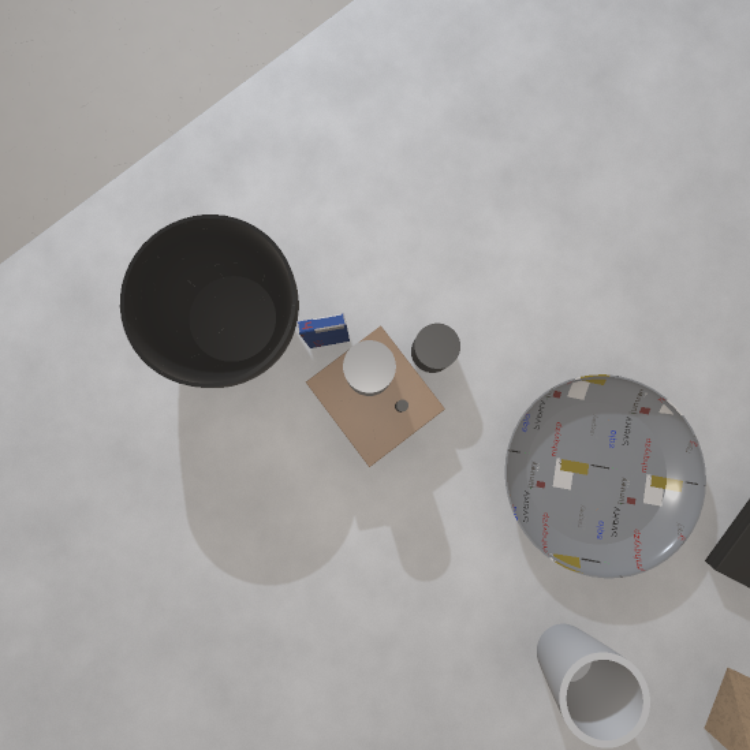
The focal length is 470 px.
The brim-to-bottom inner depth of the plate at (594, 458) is 1.2 cm.
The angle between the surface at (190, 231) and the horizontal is 85°.
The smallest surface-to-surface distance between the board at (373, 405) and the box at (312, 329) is 0.7 cm.
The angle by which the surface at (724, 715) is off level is 90°.
